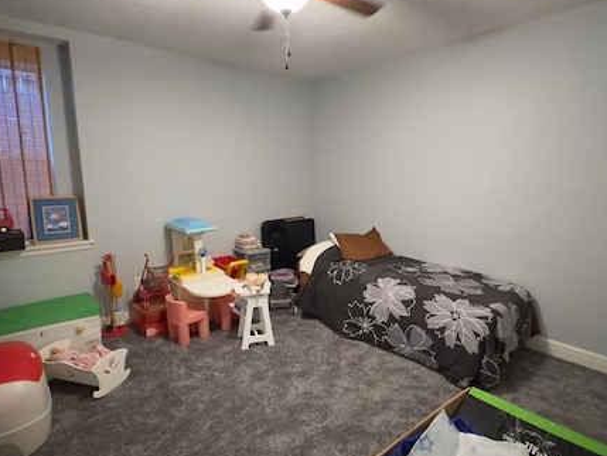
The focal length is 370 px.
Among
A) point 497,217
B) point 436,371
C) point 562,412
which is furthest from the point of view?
point 497,217

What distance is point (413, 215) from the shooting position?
346 cm

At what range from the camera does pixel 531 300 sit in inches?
106

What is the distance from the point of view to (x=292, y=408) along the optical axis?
2.07 metres

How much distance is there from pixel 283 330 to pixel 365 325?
2.26 ft

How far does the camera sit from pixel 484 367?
220 centimetres

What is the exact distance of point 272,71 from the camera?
3788 millimetres

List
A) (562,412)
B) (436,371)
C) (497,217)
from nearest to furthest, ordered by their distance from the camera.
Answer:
(562,412) → (436,371) → (497,217)

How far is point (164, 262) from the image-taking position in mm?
3353

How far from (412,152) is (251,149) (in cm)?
159

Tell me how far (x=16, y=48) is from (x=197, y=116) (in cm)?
132

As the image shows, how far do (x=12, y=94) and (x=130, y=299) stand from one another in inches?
69.1

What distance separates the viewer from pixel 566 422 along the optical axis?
196 centimetres

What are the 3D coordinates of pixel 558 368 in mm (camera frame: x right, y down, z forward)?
(1726, 955, 2482)

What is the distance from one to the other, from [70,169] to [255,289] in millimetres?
1776

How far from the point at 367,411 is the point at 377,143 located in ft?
8.19

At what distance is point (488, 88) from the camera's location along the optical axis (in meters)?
2.83

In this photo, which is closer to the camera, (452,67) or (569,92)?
(569,92)

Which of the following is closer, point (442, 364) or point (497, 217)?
point (442, 364)

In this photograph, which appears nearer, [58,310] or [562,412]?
[562,412]

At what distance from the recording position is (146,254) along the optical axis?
3.22 m

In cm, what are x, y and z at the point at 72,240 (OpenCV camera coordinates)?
(-181, 10, 288)

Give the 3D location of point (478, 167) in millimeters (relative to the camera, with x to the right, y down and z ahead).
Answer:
(1397, -477, 2937)
